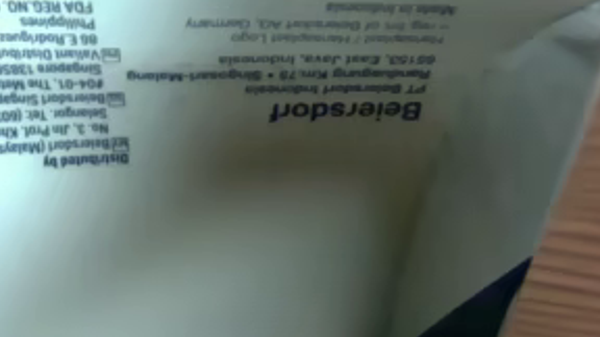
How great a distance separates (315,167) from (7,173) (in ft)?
0.101

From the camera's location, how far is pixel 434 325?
7.9 centimetres

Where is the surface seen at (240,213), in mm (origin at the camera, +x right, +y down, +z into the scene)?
(-6, 5, 71)

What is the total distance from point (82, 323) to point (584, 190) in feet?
1.096

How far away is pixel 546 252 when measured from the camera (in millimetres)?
364

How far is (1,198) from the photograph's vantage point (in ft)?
0.211

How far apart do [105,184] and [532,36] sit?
1.64 inches

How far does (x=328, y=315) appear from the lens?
7.9cm

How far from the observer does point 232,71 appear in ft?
0.201

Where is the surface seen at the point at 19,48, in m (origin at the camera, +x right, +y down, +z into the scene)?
(-0.025, -0.011, 0.057)

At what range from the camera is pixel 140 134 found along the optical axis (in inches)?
2.51

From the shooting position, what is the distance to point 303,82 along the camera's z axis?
0.063m

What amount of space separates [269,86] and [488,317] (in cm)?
3.3

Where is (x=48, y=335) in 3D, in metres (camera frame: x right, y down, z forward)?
(-0.028, 0.019, 0.072)

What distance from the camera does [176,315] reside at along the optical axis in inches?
2.95

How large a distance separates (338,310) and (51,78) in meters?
0.041

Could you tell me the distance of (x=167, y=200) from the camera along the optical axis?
6.8cm
